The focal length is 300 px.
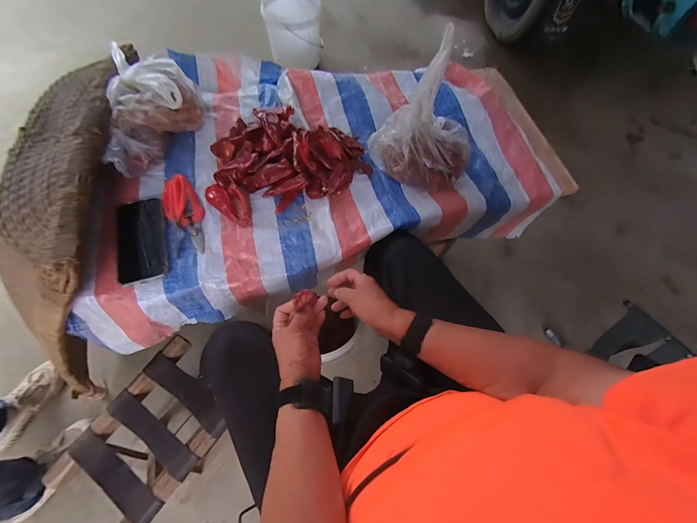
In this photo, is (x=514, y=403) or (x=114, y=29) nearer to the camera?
(x=514, y=403)

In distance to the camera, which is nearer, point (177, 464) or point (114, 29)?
point (177, 464)

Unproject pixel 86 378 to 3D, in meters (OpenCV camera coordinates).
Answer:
(-0.680, 0.304, 0.784)

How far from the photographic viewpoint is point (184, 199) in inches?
20.90

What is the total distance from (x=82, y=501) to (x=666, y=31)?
214.1cm

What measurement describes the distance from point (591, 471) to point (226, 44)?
2.047m

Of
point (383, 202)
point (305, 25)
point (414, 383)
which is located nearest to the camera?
point (414, 383)

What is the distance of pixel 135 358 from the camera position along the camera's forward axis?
0.923 m

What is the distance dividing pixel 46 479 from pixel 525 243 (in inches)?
53.55

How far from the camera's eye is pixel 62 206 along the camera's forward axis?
447 mm

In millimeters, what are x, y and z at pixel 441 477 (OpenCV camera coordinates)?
(77, 180, 251)

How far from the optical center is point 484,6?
1.610m

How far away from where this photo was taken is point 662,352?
26.59 inches

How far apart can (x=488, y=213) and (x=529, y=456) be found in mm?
492

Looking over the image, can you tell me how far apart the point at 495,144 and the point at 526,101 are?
1.459 metres

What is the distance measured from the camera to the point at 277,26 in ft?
4.156

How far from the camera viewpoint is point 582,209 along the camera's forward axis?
1162 mm

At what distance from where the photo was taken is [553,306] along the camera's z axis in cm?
108.7

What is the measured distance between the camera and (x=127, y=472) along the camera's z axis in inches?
21.71

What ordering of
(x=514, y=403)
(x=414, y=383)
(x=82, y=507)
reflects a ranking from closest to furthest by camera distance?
(x=514, y=403)
(x=414, y=383)
(x=82, y=507)

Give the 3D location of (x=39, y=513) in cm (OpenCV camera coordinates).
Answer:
(-74.9, 61.2, 73.3)

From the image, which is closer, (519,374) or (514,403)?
(514,403)

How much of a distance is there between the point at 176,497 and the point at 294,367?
0.607 meters
